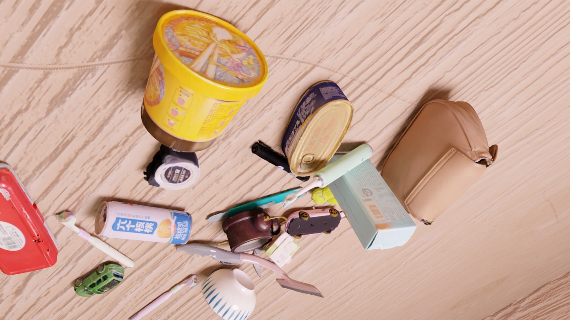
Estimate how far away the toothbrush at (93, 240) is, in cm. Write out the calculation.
Edge pixels: (59, 212), (132, 267)
True span parallel to the image plane ~ 14.6 cm
Apparent span = sqrt((132 - 59)**2 + (267 - 212)**2) = 91 px
Focal length ~ 410 px
Distance = focal length * true span / apparent span = 410 * 14.6 / 91 = 65.8 cm
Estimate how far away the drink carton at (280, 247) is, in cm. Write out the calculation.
Edge pixels: (271, 260), (294, 238)
True span parallel to the image plane ~ 5.9 cm
Apparent span = sqrt((294 - 271)**2 + (260 - 238)**2) = 32 px
Distance = focal length * true span / apparent span = 410 * 5.9 / 32 = 75.6 cm
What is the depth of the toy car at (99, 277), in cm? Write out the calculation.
Edge pixels: (77, 294), (122, 266)
True span parallel to the image plane ~ 9.2 cm
Apparent span = sqrt((122 - 77)**2 + (294 - 266)**2) = 53 px
Distance = focal length * true span / apparent span = 410 * 9.2 / 53 = 71.2 cm
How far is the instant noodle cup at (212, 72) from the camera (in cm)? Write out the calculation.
Edge pixels: (190, 9), (190, 152)
True span parallel to the image plane ~ 15.5 cm
Apparent span = 152 - 9 = 143 px
Distance = focal length * true span / apparent span = 410 * 15.5 / 143 = 44.4 cm
